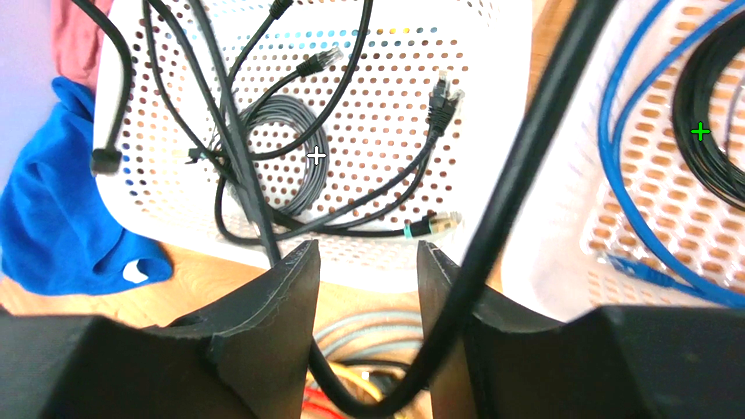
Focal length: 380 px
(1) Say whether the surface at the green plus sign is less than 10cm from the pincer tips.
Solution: no
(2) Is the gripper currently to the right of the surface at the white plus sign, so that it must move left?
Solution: yes
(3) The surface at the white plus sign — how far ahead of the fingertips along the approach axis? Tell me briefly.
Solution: About 16.6cm along the axis.
